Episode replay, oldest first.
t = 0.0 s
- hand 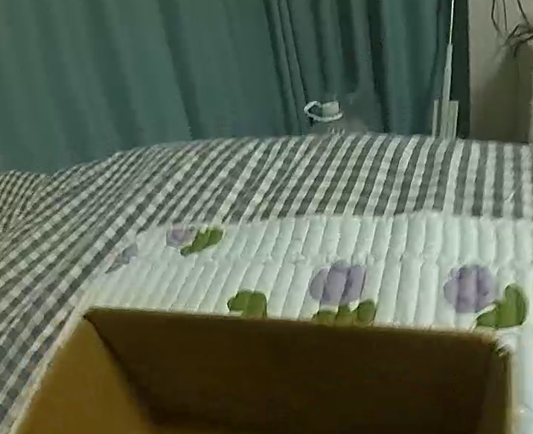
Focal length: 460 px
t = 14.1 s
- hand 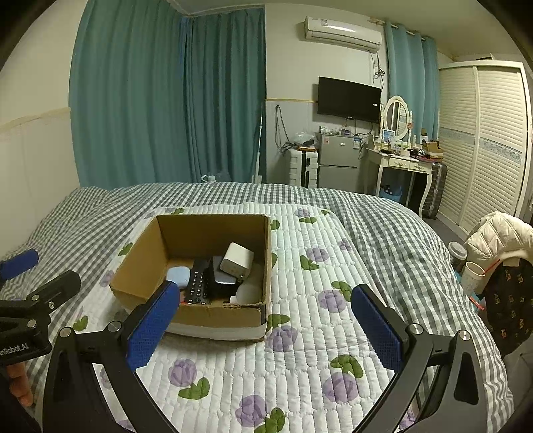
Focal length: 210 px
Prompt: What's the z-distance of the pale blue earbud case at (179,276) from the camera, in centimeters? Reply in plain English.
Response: About 35cm.

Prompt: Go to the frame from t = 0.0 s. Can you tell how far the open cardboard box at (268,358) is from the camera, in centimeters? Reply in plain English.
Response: I'd estimate 21cm.

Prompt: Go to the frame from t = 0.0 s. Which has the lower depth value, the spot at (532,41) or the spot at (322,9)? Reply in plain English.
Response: The spot at (532,41) sits closer.

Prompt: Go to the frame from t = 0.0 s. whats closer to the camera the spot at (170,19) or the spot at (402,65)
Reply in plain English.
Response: Pretty sure it's the spot at (170,19).

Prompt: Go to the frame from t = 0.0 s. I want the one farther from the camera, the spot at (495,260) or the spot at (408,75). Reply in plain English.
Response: The spot at (408,75) is farther.

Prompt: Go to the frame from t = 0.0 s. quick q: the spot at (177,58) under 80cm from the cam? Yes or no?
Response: No.

